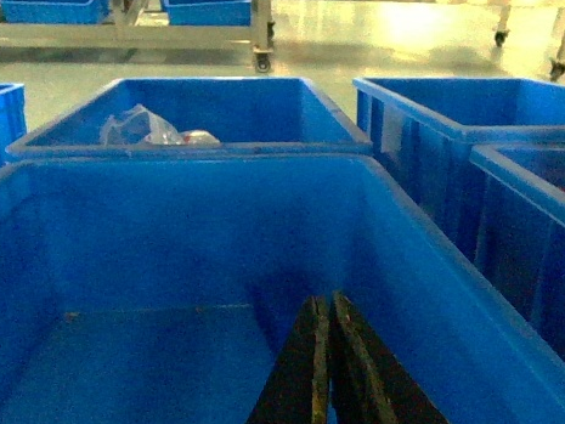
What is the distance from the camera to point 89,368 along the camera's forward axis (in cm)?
41.5

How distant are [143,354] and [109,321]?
2.32 inches

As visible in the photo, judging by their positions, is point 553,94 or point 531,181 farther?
point 553,94

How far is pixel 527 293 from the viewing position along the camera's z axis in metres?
0.404

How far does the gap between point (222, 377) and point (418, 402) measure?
1.179ft

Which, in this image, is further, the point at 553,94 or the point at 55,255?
the point at 553,94

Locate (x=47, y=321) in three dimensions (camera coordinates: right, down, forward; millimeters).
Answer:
(-216, 101, 453)

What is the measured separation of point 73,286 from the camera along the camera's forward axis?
18.49 inches

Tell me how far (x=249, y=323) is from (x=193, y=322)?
0.053 meters

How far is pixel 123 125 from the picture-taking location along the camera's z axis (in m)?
0.671

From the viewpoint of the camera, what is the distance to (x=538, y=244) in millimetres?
380

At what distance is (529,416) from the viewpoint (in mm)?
190

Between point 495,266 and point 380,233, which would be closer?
point 380,233

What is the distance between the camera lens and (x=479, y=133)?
480 mm

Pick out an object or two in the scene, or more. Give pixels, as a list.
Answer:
- crumpled clear plastic bag (141,125)

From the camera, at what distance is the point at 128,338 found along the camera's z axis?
1.474 ft

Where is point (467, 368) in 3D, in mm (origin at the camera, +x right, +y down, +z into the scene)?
(91, 77, 241)
